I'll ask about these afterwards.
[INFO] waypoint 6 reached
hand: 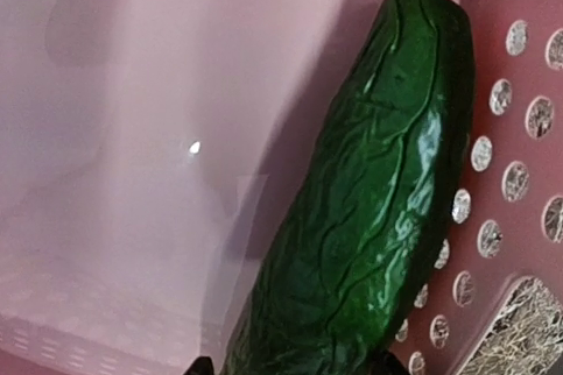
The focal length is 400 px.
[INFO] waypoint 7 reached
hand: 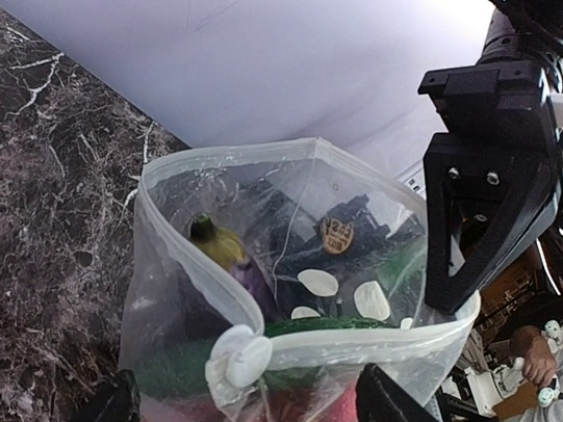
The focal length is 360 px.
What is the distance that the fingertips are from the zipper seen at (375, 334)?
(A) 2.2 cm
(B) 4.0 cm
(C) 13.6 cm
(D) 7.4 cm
B
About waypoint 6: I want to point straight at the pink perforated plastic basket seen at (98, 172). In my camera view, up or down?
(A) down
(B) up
B
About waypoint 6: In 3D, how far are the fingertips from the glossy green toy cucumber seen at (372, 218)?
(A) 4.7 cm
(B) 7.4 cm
A
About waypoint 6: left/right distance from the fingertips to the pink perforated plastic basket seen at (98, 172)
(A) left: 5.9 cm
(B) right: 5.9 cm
A
